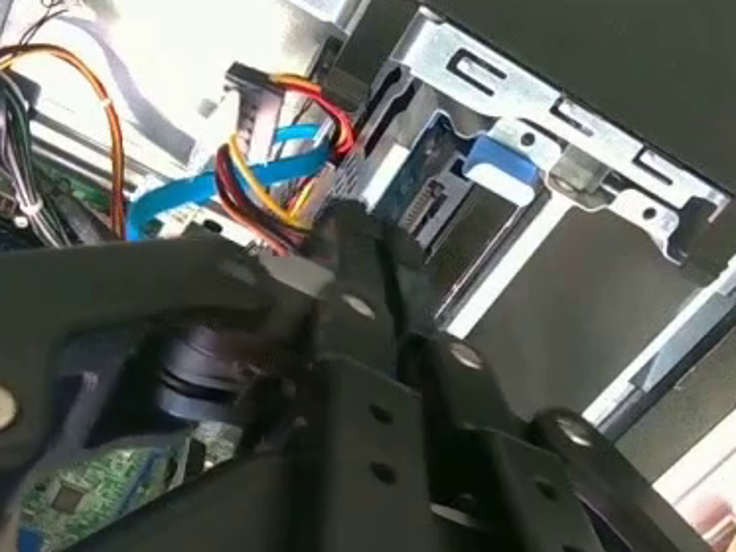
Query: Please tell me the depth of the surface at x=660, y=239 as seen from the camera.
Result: 7.7 in
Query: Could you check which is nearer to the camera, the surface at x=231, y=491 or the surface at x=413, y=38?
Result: the surface at x=231, y=491
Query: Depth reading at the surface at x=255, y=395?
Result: 4.3 in
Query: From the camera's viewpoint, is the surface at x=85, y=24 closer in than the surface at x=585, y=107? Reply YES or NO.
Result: NO
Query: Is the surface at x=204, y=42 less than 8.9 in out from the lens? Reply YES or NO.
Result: NO
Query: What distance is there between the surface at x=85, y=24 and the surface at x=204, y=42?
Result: 1.9 in
